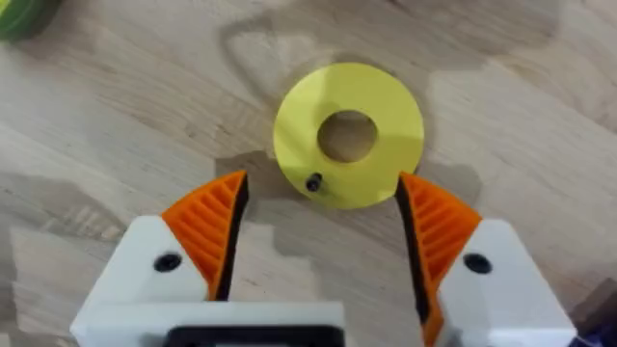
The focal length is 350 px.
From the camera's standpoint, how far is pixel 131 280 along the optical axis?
0.14 metres

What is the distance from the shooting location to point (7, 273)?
10.71 inches

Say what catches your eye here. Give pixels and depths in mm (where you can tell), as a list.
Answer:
- flat yellow ring [347,136]
- tiny dark screw [313,183]: 216 mm

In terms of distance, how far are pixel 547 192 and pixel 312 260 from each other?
0.17m

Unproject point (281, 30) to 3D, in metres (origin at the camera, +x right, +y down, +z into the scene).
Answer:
(-0.019, -0.083, 0.213)

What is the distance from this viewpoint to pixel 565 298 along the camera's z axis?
26.3 centimetres

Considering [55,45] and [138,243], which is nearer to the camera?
[138,243]

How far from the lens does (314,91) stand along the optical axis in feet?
0.68

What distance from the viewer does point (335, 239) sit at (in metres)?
0.25

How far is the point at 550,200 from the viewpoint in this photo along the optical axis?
240 millimetres

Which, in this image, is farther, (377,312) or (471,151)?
(377,312)

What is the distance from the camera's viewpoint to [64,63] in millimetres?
222

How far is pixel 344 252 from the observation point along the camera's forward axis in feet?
0.84

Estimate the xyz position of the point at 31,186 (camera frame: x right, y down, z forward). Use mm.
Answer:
(-199, 13, 249)

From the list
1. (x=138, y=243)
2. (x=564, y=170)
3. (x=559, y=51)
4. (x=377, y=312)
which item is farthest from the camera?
(x=377, y=312)

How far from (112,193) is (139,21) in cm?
11.8

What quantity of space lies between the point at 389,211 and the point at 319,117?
85 mm

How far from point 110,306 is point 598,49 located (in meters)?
0.28
